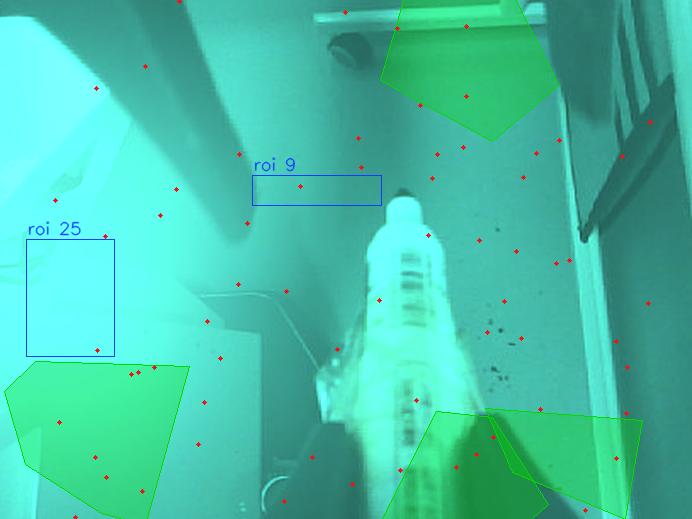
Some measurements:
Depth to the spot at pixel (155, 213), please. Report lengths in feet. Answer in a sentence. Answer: I'd say 4.2 feet.
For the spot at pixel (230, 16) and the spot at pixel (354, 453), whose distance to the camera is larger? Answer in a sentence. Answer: My answer is the spot at pixel (230, 16).
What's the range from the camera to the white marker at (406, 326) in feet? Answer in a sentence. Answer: The camera is 0.4 feet from the white marker at (406, 326).
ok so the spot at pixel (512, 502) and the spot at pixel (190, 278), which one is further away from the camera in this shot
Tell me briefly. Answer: The spot at pixel (190, 278).
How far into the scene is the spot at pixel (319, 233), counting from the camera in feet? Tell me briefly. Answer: 4.0 feet from the camera.
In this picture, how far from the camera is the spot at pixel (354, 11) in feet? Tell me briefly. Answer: About 4.3 feet.
